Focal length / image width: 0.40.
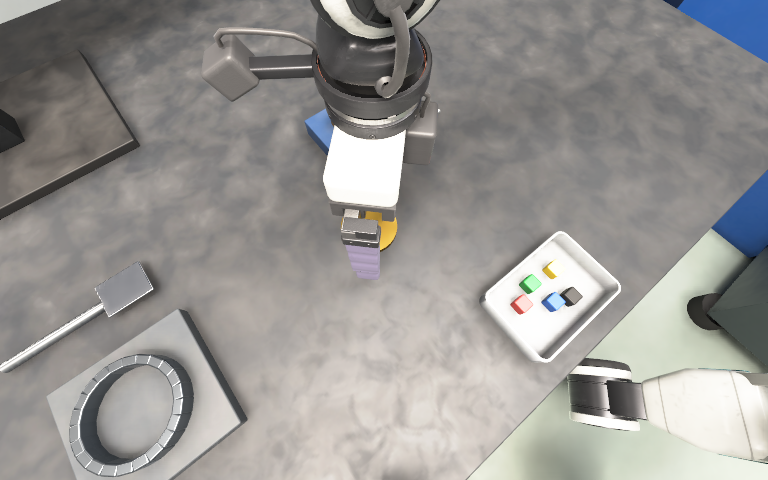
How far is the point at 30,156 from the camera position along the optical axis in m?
0.43

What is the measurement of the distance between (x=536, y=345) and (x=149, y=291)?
43.4 centimetres

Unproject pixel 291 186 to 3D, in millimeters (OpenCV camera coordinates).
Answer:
(-123, -71, 431)

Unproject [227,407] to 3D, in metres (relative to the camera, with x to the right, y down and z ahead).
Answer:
(-0.152, 0.163, 0.315)

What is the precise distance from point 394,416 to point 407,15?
13.28 inches

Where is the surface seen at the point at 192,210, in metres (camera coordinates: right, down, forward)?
(-0.246, -0.038, 0.417)

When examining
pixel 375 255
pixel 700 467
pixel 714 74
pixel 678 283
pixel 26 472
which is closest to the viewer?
pixel 375 255

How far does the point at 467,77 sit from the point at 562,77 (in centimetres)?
14.9

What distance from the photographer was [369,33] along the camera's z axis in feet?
0.47

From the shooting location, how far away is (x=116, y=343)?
0.36 m

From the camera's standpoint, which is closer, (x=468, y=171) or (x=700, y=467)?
(x=468, y=171)

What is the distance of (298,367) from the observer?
348 mm

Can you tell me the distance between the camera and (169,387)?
1.055 feet

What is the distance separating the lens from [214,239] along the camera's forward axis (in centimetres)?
40.2

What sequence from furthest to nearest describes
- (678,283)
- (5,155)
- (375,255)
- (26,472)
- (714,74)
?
(678,283)
(714,74)
(5,155)
(26,472)
(375,255)

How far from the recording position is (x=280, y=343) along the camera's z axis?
357mm

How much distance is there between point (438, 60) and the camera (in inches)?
20.45

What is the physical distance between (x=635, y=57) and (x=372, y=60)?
1.946 ft

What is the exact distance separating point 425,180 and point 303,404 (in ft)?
1.00

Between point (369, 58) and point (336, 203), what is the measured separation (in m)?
0.09

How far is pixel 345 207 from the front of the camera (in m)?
0.23

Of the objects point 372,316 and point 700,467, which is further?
point 700,467

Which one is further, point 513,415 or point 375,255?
point 513,415
